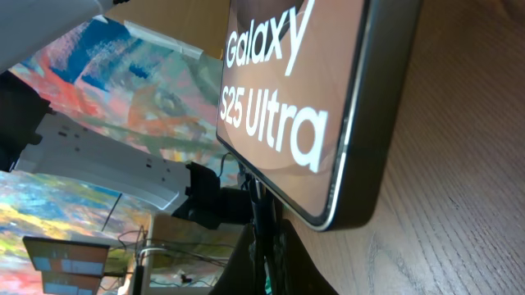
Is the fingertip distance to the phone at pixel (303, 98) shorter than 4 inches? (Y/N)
Y

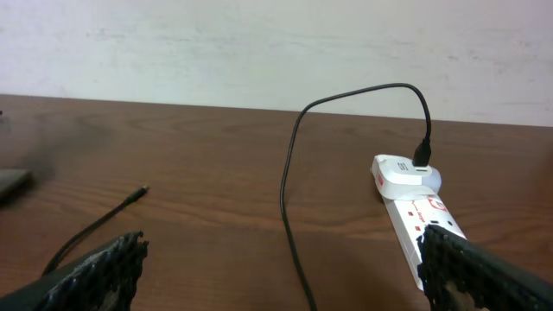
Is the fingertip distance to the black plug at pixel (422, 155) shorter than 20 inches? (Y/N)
Y

